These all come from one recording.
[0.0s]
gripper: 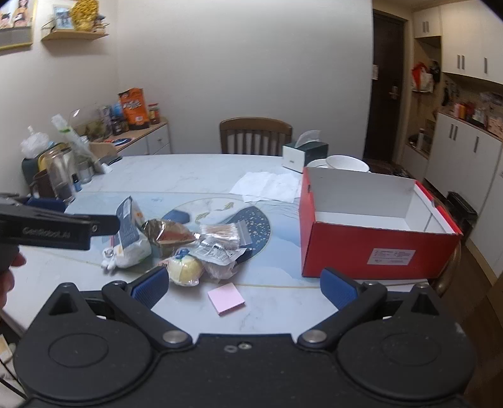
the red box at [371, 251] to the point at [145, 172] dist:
717 millimetres.
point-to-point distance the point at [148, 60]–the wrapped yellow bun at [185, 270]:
1475 millimetres.
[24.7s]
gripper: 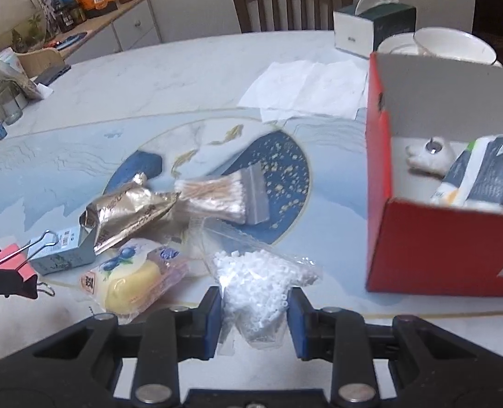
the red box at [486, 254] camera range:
189 millimetres.
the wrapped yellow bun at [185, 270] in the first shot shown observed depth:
322 millimetres.
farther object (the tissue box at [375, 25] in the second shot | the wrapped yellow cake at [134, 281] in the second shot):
The tissue box.
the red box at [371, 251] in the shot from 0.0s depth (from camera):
314 millimetres.
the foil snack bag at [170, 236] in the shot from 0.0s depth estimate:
369 millimetres.
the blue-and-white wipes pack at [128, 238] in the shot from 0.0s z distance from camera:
332 millimetres.
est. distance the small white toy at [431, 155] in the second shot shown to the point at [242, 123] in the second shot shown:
240 millimetres.
